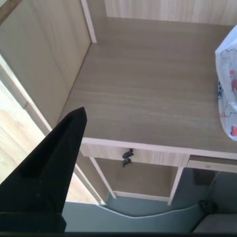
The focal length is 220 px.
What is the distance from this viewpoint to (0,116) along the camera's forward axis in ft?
1.446

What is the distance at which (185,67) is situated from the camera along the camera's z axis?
581 mm

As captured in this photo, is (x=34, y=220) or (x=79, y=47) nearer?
(x=34, y=220)

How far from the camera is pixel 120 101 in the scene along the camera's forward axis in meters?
0.535

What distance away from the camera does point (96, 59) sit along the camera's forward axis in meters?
0.626

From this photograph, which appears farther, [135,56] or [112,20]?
[112,20]

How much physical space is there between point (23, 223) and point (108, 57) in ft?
1.941

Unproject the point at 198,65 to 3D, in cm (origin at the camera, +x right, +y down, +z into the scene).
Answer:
(22.0, -14.6, 58.1)

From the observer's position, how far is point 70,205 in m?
1.114

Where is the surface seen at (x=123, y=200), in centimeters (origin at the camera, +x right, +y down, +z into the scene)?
(2.6, 40.8, 108.3)

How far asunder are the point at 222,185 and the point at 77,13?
3.266ft

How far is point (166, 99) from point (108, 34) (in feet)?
1.004

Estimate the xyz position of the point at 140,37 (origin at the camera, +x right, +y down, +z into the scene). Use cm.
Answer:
(6.8, -24.8, 66.9)

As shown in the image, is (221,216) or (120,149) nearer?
(120,149)

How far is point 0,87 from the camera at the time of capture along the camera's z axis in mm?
362

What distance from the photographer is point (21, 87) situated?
383mm

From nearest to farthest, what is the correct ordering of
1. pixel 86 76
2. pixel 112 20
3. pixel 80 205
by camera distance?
pixel 86 76 < pixel 112 20 < pixel 80 205

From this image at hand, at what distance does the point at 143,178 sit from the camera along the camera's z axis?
3.332ft

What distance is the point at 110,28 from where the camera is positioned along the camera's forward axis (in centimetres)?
70.3

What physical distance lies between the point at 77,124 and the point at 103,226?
1.048m

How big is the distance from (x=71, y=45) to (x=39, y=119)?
8.15 inches

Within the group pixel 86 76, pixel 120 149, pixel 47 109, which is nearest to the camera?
pixel 47 109

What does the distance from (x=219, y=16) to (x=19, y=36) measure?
581mm
